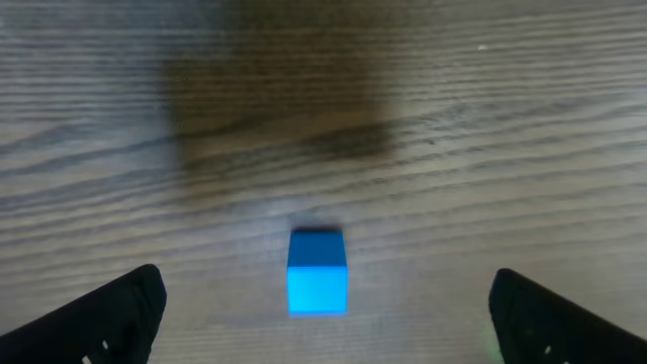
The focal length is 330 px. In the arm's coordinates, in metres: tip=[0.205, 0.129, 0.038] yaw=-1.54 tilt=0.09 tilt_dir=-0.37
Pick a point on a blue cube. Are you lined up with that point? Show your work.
Blue cube: at (317, 269)
Going straight down, the gripper lands at: (320, 200)
Error right in the picture ≈ -0.002 m
Error up in the picture ≈ -0.020 m
Picture right, in the arm's axes = (cos(yaw), sin(yaw)) = (cos(-1.54), sin(-1.54)) = (0.031, -1.000)
Picture up, in the arm's axes = (-sin(yaw), cos(yaw)) = (1.000, 0.031)
Move = error right × picture right + error up × picture up = -0.002 × (0.031, -1.000) + (-0.020) × (1.000, 0.031) = (-0.020, 0.001) m
Goal = tip + move = (0.205, 0.129) + (-0.020, 0.001) = (0.185, 0.130) m
Distance to move = √((-0.020)² + 0.001²) = 0.02002 m
Lined up (within 0.02 m)? 0.02002 ≥ 0.02, so no
